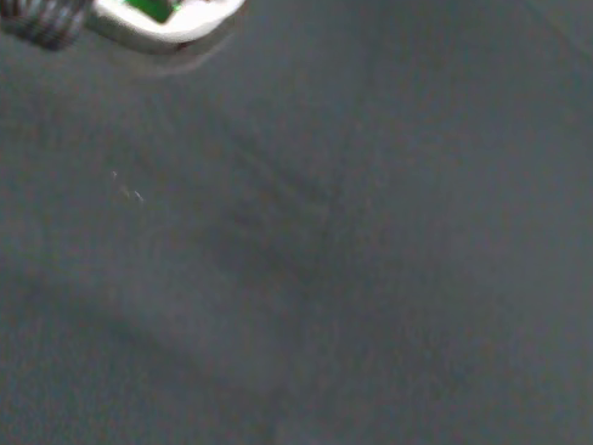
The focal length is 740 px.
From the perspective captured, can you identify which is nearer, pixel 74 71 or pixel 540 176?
pixel 74 71

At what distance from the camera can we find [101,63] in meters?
0.351

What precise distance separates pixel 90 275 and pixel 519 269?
0.288m

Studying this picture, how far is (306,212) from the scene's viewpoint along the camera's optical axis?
1.288ft

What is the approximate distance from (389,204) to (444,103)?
10.6cm

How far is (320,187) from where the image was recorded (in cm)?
40.5

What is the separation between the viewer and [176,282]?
333 millimetres

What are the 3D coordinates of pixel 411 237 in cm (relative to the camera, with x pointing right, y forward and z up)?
(6.7, 43.3, -0.9)

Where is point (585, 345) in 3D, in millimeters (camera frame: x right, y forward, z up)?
(193, 495, -83)

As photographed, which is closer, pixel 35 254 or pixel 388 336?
pixel 35 254

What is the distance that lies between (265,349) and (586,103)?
0.400 metres

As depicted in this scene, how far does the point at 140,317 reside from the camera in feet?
1.039

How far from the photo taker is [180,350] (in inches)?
12.68

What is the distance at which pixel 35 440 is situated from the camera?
0.905 feet

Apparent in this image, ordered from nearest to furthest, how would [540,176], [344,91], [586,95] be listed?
[344,91], [540,176], [586,95]

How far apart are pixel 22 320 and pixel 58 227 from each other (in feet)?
0.138

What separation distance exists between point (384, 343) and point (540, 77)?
300 mm

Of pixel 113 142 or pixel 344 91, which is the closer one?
pixel 113 142

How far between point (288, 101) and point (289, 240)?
0.084m

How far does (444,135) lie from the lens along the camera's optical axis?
48.6 centimetres

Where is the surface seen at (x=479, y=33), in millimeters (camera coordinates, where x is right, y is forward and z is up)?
(136, 555, 141)

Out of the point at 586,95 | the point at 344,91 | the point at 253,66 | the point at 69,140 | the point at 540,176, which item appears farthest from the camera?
the point at 586,95

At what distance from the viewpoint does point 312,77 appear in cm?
43.2
